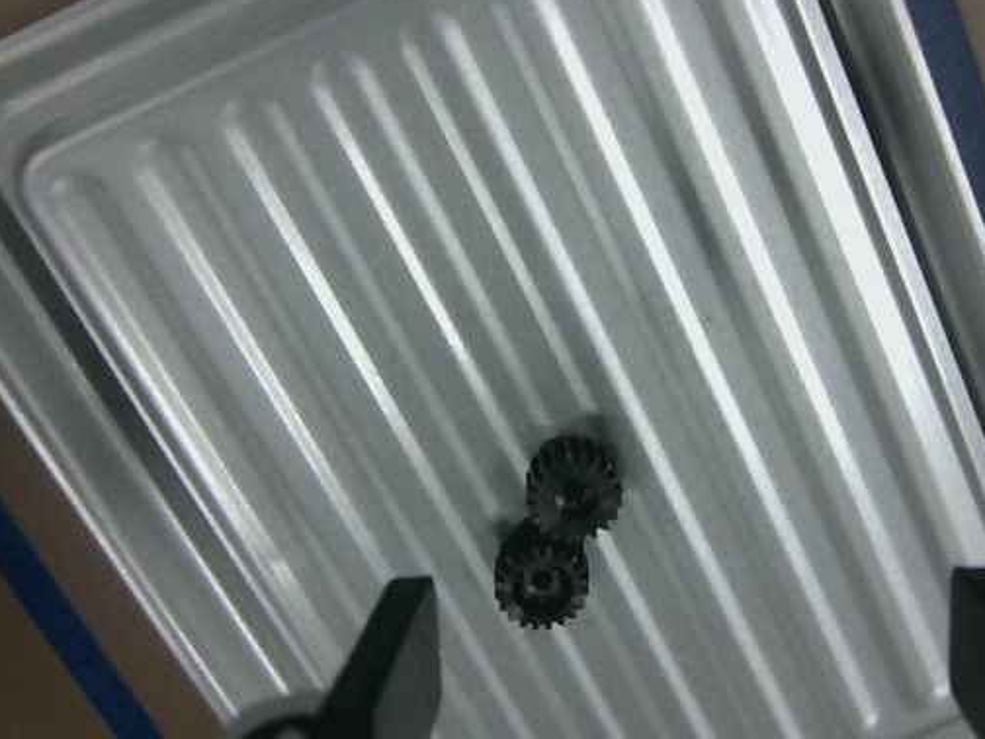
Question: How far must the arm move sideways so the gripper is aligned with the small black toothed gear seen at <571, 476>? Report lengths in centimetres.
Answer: Left 2.3 centimeters.

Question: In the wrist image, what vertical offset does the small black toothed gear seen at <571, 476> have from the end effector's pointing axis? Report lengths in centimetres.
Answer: Up 0.9 centimeters.

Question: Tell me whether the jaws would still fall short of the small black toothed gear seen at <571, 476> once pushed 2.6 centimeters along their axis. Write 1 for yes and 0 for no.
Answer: 1

